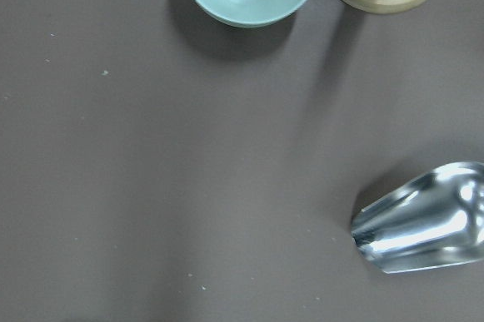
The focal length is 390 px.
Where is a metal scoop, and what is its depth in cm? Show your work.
Location: (426, 225)
Endpoints: (415, 178), (426, 268)
Size in the image = √((426 - 415)² + (268 - 178)²) = 91 px
True size ≈ 9.1 cm
Distance = focal length · true size / size in the image = 390 · 9.1 / 91 = 39.0 cm
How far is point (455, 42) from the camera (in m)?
0.40
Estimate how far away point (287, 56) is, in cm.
40.2
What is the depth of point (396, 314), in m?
0.40
